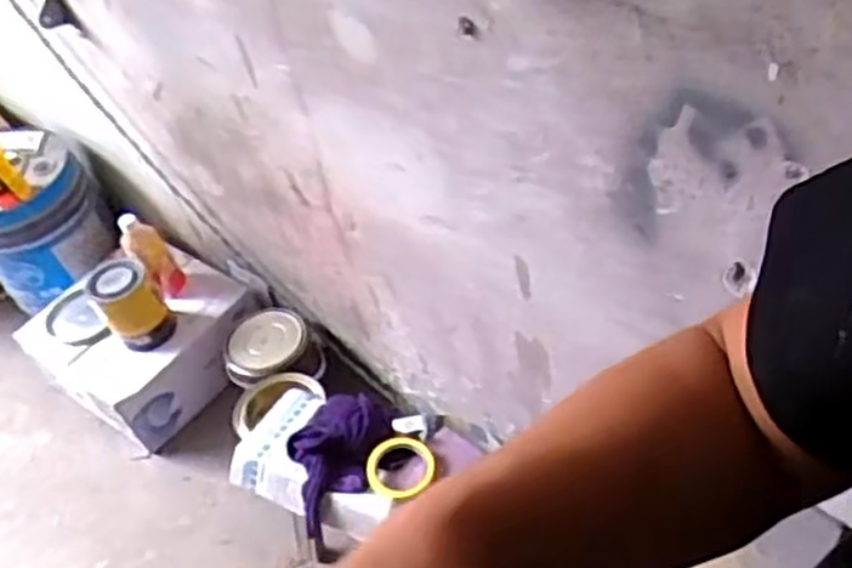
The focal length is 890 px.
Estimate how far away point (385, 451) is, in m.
1.319
